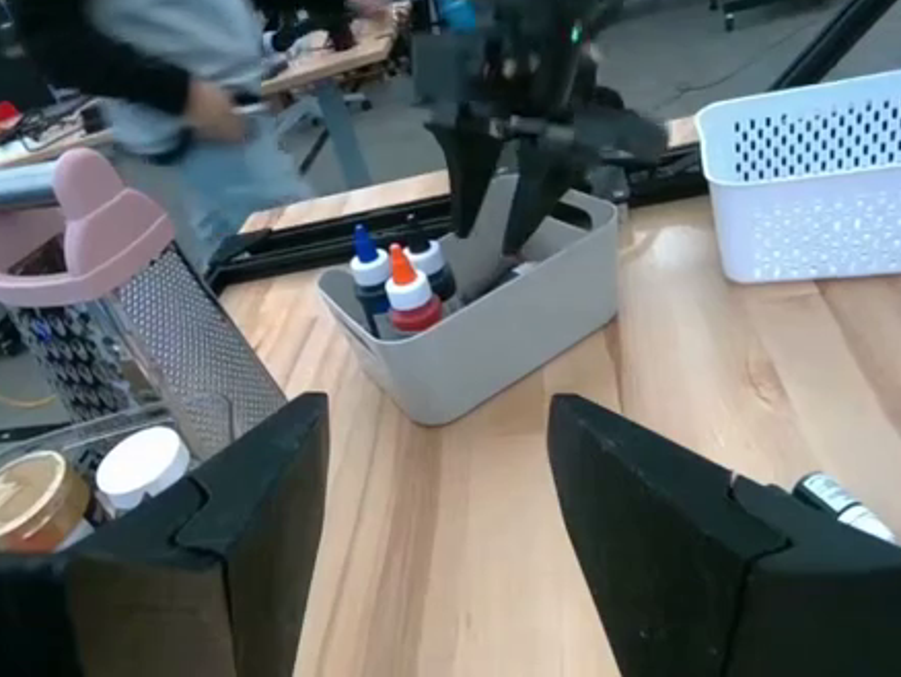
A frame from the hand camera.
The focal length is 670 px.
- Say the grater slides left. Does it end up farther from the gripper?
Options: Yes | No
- Yes
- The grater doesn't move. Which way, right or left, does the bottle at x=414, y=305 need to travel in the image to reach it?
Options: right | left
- left
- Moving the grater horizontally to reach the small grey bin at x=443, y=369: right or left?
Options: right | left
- right
